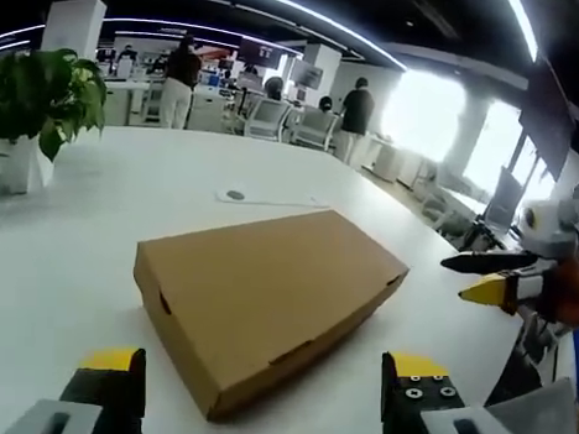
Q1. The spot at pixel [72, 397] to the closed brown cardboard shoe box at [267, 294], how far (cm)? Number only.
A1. 17.4

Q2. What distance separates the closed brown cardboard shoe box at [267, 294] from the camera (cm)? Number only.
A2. 21.0

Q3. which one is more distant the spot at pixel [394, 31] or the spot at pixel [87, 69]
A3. spot at pixel [394, 31]

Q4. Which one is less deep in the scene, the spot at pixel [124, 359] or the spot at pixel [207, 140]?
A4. spot at pixel [124, 359]

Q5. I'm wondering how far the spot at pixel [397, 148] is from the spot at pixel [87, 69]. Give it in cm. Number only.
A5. 461.5

